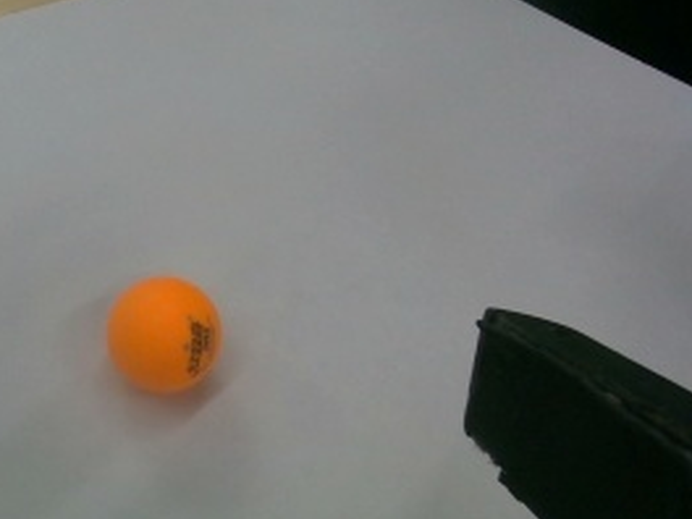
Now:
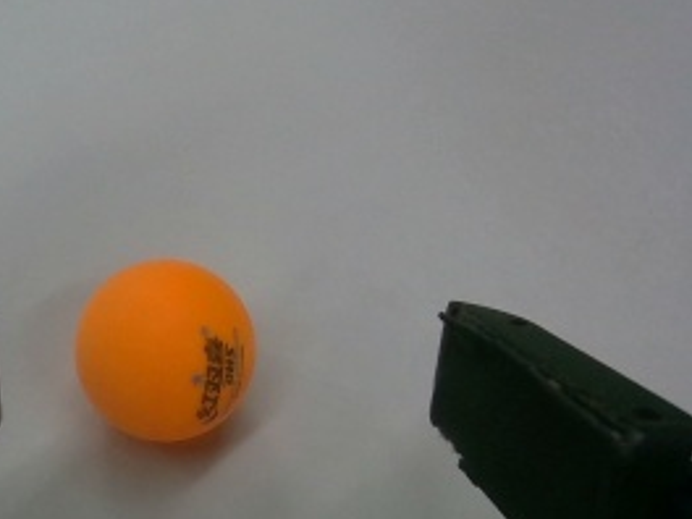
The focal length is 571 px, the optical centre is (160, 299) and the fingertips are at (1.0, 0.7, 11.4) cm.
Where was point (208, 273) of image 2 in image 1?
[187, 283]
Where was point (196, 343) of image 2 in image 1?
[185, 325]
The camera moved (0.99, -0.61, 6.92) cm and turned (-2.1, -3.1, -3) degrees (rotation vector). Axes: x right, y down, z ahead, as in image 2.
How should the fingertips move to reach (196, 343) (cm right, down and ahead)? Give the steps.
Match in image 1: (185, 325)
Lens distortion: small
Corrected for the turn = (185, 325) rotated by (2.1, 3.1, 3) degrees = (215, 306)
Parallax in y = 306 - 343 = -37 px
Pixels from centre = 306 - 299 = 7 px
Depth = (focal length × move down - pixels from centre × move ahead) / parallax = (571 × (-0.61) - 7 × 6.92) / (-37) = (-348.31 - 48.44) / (-37) = -396.75 / (-37) = 10.7 cm
Right of the camera = (x - centre x) × depth / focal length = (196 - 160) × 10.7 / 571 = 0.7 cm
Down from the camera = (y - centre y) × depth / focal length = (343 - 299) × 10.7 / 571 = 0.8 cm
From the fingertips = (right, down, depth) - fingertips = (0.7, 0.8, 10.7) - (1.0, 0.7, 11.4) = (-0.3, 0.1, -0.7) cm
Would the fingertips close on that exact spot? yes
